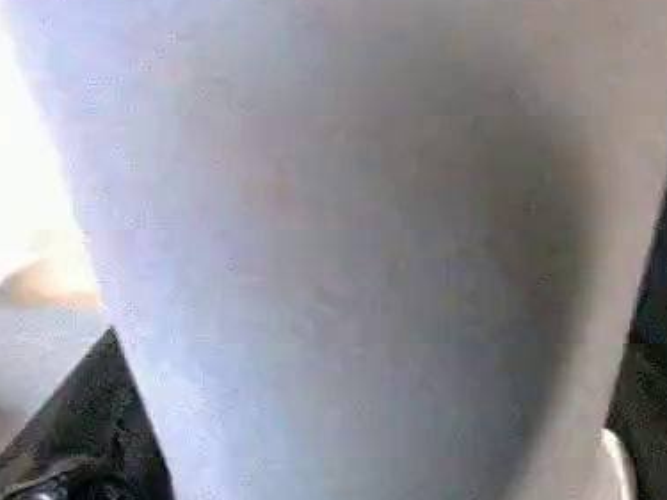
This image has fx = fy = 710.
1. distance from the surface at 392,111 to the surface at 322,11? [centimeters] Just the number.
0.7
2. What's the spatial distance between the surface at 283,41 and the surface at 429,166? [centimeters] Just the number.
1.1
3. Camera distance of the surface at 392,111? [centimeters] Just the number.
4.1
4. Quick sanity check: the surface at 322,11 more than 1.6 centimetres out from the camera? True or false?
True.
5. please estimate depth for the surface at 475,198
[centimeters] Just the number.
4.4
